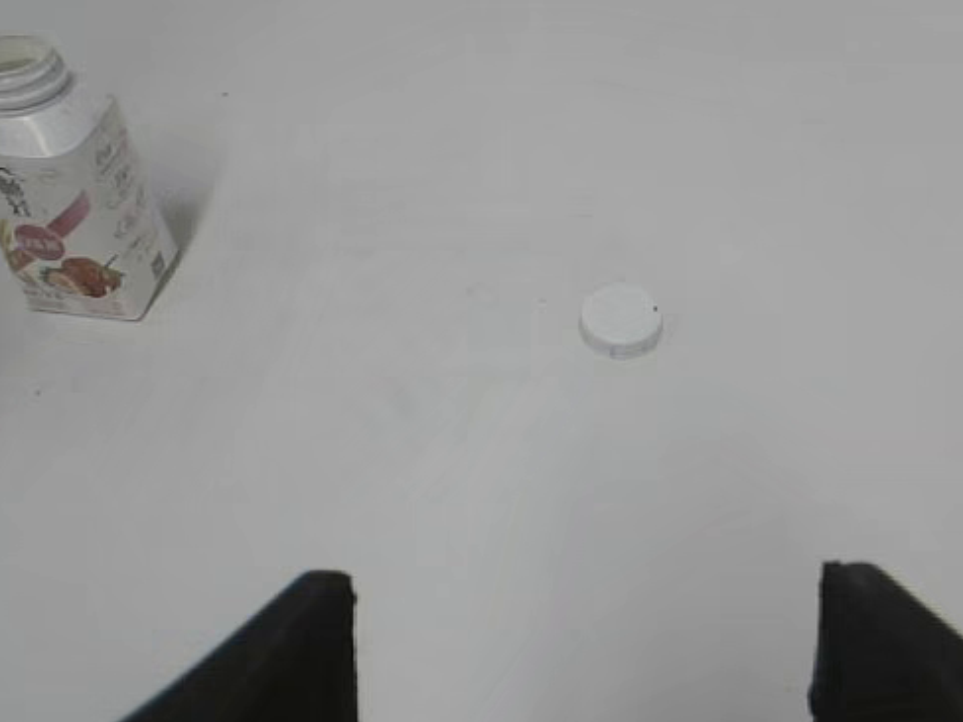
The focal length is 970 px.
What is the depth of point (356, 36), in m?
0.61
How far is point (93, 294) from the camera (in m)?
0.45
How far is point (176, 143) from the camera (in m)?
0.54
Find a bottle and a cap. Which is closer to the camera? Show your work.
Bottle: at (60, 184), depth ≈ 40.1 cm
Cap: at (620, 320), depth ≈ 46.3 cm
Compare the depths: 40.1 < 46.3
Answer: bottle
